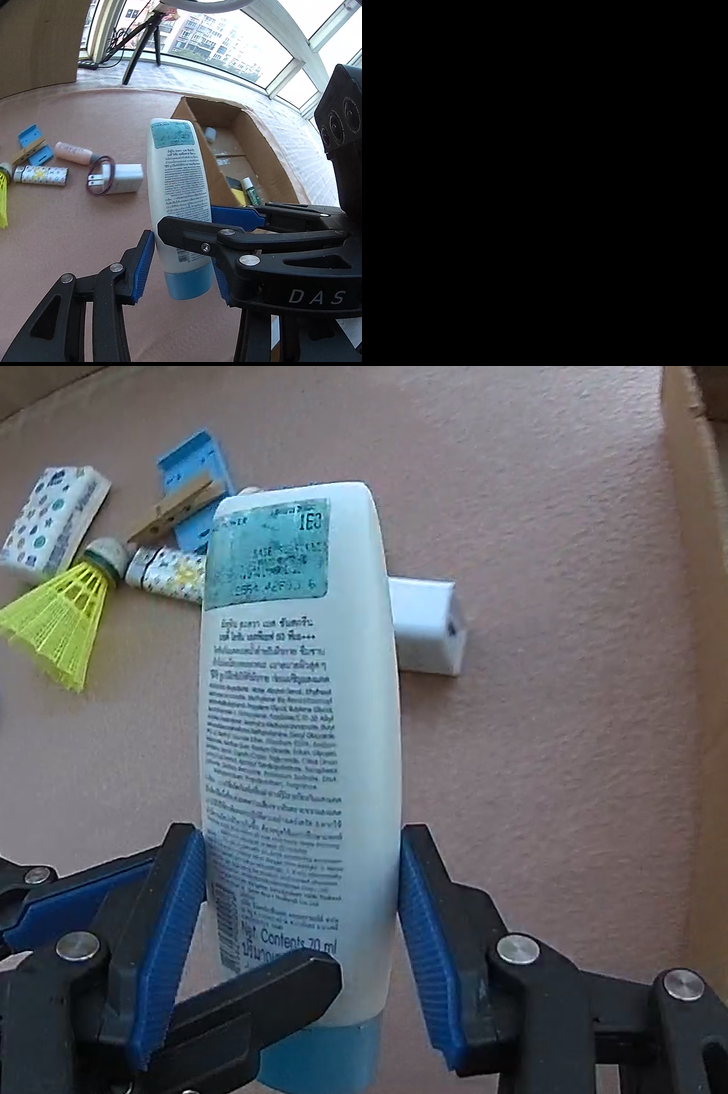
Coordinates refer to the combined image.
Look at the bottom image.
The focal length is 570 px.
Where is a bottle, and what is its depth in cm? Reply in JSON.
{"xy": [303, 700], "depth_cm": 10.8}
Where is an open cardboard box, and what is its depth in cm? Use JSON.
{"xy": [700, 607], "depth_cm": 15.3}
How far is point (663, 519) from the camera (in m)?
0.179
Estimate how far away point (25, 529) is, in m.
0.312
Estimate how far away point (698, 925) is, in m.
0.123
